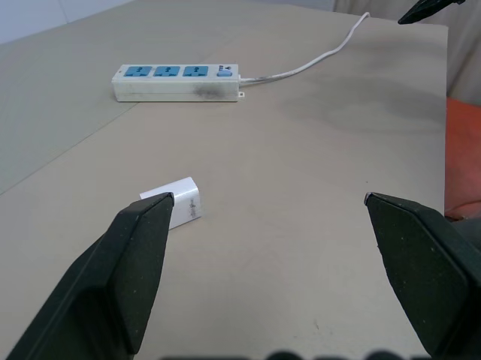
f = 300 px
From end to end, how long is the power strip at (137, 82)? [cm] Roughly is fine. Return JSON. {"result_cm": 16}
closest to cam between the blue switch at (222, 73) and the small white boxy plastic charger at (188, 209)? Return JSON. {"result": "small white boxy plastic charger"}
